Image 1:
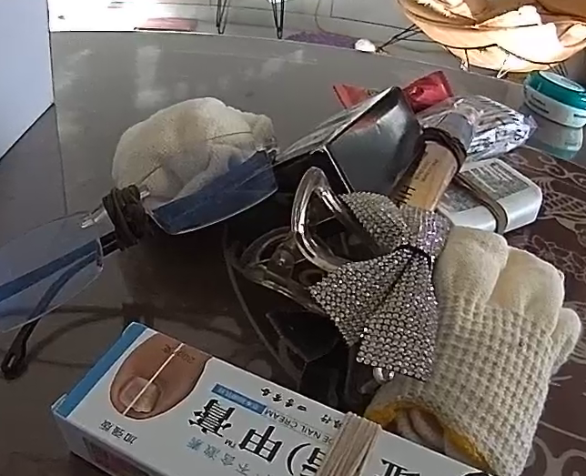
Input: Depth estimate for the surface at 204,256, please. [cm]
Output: 24.6 cm.
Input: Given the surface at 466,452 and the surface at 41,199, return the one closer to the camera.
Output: The surface at 466,452.
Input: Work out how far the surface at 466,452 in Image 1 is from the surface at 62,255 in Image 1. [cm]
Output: 14.7 cm.
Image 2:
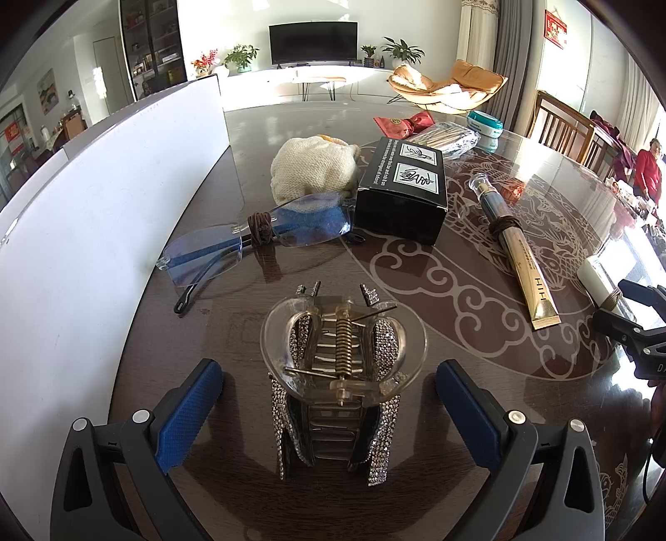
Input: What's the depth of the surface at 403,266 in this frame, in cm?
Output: 15.4 cm.
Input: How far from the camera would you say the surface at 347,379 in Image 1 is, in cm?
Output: 16.4 cm.
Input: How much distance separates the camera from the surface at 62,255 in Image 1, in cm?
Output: 18.8 cm.
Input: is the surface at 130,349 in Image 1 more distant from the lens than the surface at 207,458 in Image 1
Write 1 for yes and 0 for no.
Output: 1
